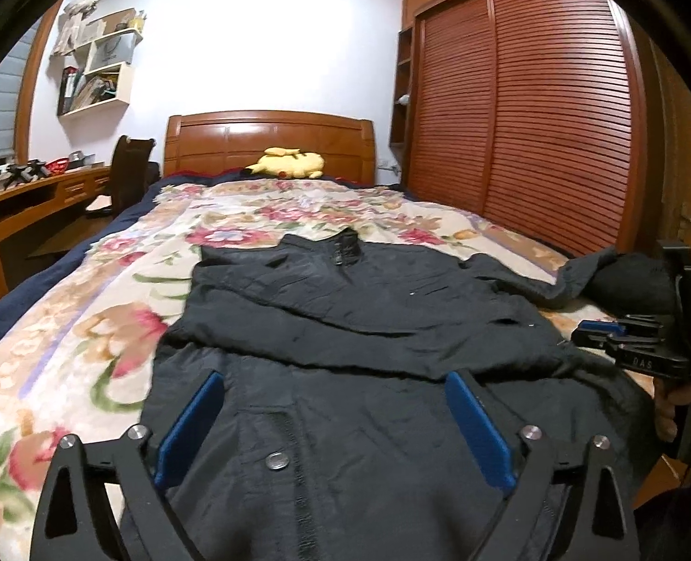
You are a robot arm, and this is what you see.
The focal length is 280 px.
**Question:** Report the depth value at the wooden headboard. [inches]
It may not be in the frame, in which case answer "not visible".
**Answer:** 60.5

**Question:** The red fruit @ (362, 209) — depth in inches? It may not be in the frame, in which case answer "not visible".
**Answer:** not visible

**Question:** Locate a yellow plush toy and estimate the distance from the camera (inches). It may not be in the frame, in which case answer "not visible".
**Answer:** (291, 164), 58.4 in

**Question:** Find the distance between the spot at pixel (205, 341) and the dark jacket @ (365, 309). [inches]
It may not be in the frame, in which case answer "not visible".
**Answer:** 7.6

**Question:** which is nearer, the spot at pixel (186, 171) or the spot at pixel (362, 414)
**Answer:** spot at pixel (362, 414)

